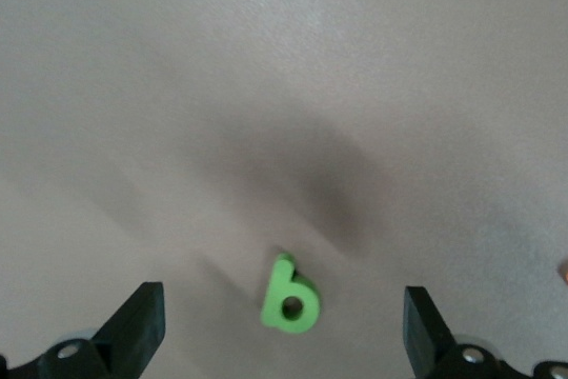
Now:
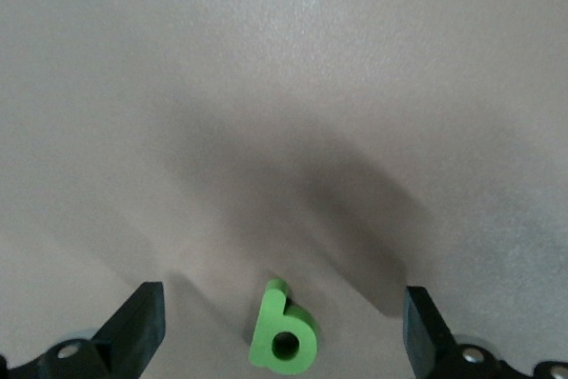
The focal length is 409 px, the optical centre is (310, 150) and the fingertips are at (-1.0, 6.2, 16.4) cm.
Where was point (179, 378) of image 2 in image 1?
[197, 341]
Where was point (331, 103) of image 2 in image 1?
[332, 105]
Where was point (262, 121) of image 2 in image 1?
[274, 120]
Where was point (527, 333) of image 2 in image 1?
[494, 298]
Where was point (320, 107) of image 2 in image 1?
[322, 109]
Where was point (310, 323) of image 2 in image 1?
[313, 289]
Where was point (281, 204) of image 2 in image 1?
[289, 190]
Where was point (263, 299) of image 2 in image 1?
[273, 269]
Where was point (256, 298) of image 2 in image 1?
[266, 268]
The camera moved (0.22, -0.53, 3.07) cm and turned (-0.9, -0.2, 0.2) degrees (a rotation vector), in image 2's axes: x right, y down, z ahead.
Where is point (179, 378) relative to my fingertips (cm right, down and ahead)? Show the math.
Same point in image 1: (197, 341)
Lens distortion: small
Without the rotation = (197, 341) rotated by (0.9, 0.2, -0.2) degrees = (200, 333)
Parallax in y = 333 - 378 = -45 px
Pixels from centre = 333 - 150 = 183 px
Depth = (focal length × move down - pixels from centre × move ahead) / parallax = (409 × (-0.53) - 183 × 3.07) / (-45) = (-216.77 - 561.81) / (-45) = -778.58 / (-45) = 17.3 cm
Right of the camera = (x - centre x) × depth / focal length = (179 - 310) × 17.3 / 409 = -5.5 cm
Down from the camera = (y - centre y) × depth / focal length = (378 - 150) × 17.3 / 409 = 9.6 cm
From the fingertips = (right, down, depth) - fingertips = (-5.5, 9.6, 17.3) - (-1.0, 6.2, 16.4) = (-4.5, 3.4, 0.9) cm
Between the fingers? no
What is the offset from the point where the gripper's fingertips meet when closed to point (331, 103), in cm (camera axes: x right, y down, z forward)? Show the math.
Same point in image 1: (332, 105)
Lens distortion: small
Without the rotation = (332, 105) rotated by (0.9, 0.2, -0.2) degrees = (333, 98)
Parallax in y = 98 - 103 = -5 px, too small to triangulate
Depth by eye ≈ 14.6 cm
Right of the camera = (x - centre x) × depth / focal length = (331 - 310) × 14.6 / 409 = 0.7 cm
Down from the camera = (y - centre y) × depth / focal length = (103 - 150) × 14.6 / 409 = -1.7 cm
From the fingertips = (right, down, depth) - fingertips = (0.7, -1.7, 14.6) - (-1.0, 6.2, 16.4) = (1.7, -7.9, -1.8) cm
Between the fingers? no
